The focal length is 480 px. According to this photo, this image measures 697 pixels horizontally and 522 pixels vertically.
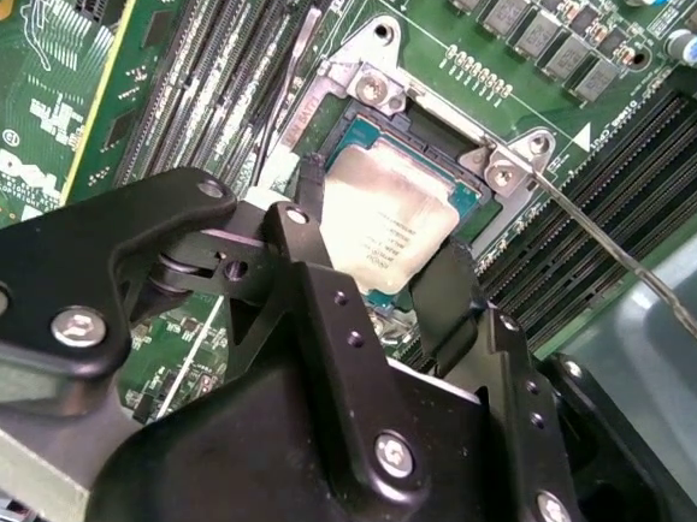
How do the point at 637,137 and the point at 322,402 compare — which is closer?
the point at 322,402

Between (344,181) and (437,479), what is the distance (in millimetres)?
90

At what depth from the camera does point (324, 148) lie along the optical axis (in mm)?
143

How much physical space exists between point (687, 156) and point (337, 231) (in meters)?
0.10

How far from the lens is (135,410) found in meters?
0.21

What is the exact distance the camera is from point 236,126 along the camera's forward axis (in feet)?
0.46

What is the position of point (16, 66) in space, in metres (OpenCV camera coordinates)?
(-0.097, -0.057, 0.136)

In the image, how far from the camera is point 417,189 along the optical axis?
14.0cm

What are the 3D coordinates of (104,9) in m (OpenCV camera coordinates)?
(-0.062, -0.064, 0.118)

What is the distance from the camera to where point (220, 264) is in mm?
101

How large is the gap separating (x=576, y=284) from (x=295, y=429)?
13.3 cm

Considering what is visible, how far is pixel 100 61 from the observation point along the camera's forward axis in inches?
5.29

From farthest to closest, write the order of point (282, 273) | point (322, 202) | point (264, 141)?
point (264, 141) → point (322, 202) → point (282, 273)

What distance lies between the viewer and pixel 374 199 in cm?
14.2

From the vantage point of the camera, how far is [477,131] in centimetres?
13.7

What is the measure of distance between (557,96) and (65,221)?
0.415 ft

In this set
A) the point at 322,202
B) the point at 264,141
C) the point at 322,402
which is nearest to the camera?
the point at 322,402

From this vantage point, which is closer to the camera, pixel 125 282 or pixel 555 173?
pixel 125 282

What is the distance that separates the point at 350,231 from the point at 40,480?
0.10 m

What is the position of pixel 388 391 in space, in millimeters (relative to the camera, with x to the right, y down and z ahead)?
(6, 19, 71)

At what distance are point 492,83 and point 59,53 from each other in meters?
0.12

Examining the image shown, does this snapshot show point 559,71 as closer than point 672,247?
Yes

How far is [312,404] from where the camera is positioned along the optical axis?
0.07m
